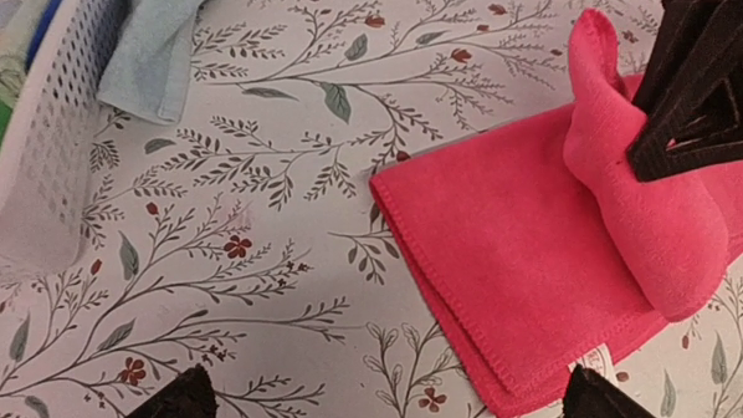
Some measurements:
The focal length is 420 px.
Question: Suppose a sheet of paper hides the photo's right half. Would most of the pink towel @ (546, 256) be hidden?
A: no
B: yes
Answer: B

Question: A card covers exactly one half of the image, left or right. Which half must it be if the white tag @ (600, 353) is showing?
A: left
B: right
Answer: A

